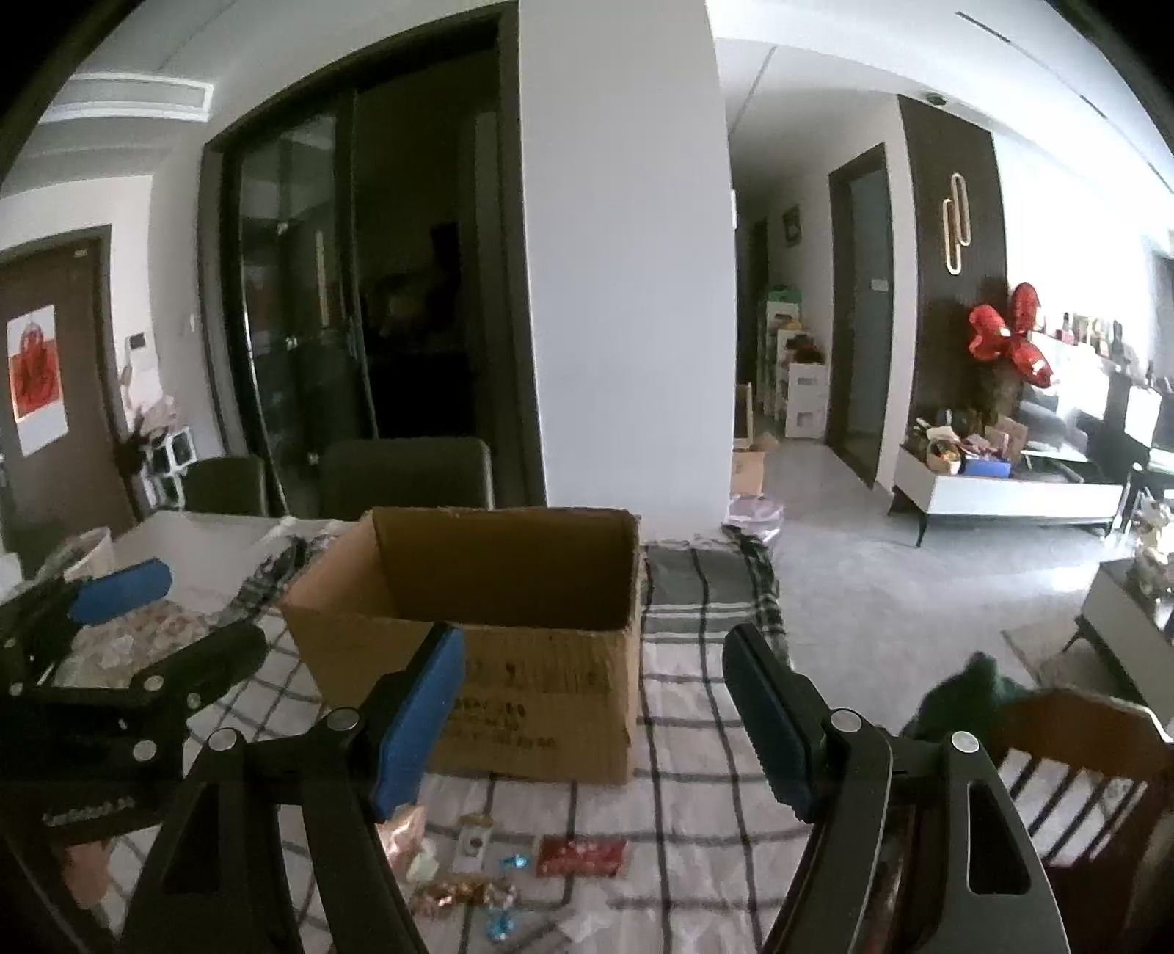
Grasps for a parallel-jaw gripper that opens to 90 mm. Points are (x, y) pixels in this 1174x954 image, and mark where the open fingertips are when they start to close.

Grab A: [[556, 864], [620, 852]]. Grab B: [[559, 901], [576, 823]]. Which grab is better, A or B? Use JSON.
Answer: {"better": "B", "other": "too_narrow"}

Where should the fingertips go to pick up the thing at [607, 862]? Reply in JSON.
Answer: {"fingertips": [[577, 891], [585, 833]]}

